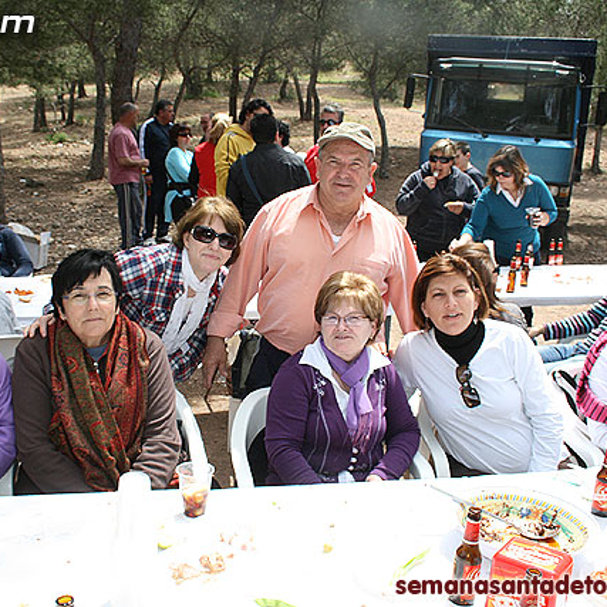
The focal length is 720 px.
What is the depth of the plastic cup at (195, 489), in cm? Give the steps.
Edges: (192, 461), (192, 518)
Physical span ≈ 17.5 cm
Apparent span = 518 - 461 = 57 px
Distance = focal length · physical span / apparent span = 720 · 17.5 / 57 = 221.1 cm
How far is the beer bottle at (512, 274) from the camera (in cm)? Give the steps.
Edges: (514, 256), (510, 293)
Physical span ≈ 26.0 cm
Apparent span = √((514 - 510)² + (293 - 256)²) = 37 px
Distance = focal length · physical span / apparent span = 720 · 26.0 / 37 = 505.9 cm
